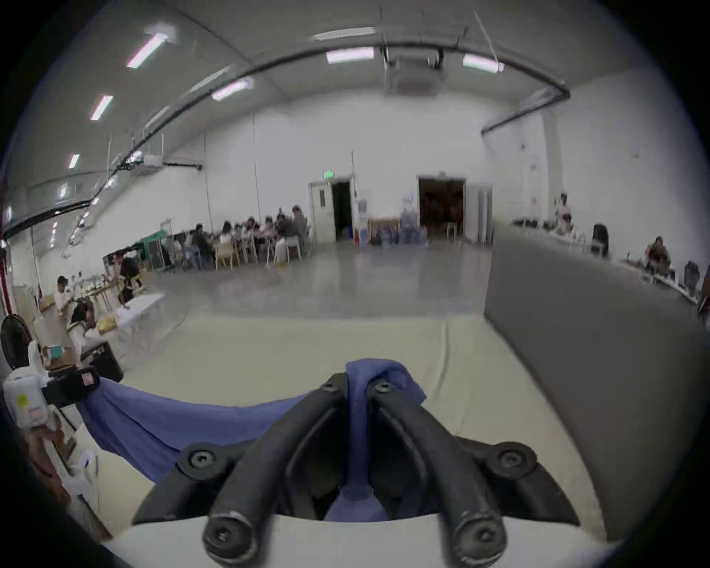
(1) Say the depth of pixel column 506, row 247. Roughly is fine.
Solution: 0.8 meters
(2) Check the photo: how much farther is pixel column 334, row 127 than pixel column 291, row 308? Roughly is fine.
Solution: 3.0 meters
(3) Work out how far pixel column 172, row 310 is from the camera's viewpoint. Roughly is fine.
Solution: 2.6 meters
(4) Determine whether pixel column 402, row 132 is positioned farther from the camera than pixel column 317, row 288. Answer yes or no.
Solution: yes
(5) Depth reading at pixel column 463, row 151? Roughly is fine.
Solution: 5.4 meters
